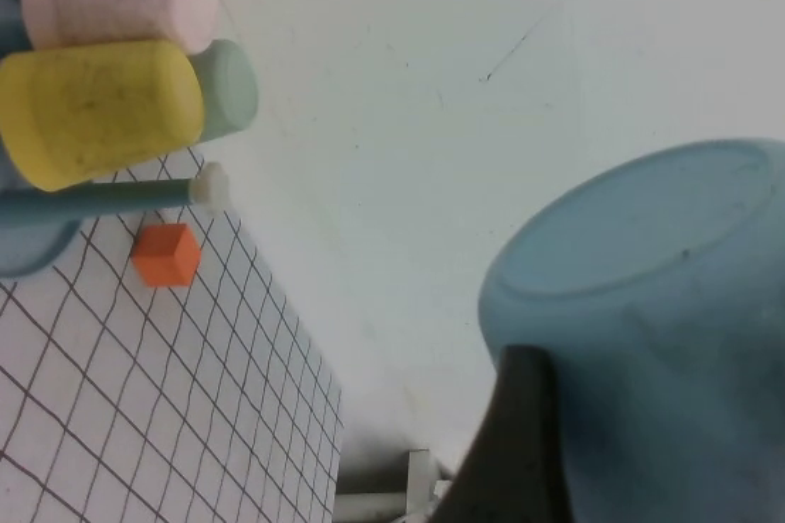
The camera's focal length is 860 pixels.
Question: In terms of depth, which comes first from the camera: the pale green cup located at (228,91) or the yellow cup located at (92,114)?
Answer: Closer: the yellow cup

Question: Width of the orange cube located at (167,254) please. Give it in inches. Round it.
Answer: The orange cube located at (167,254): about 2 inches.

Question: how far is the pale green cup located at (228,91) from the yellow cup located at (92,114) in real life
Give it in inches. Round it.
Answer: Just about 4 inches.

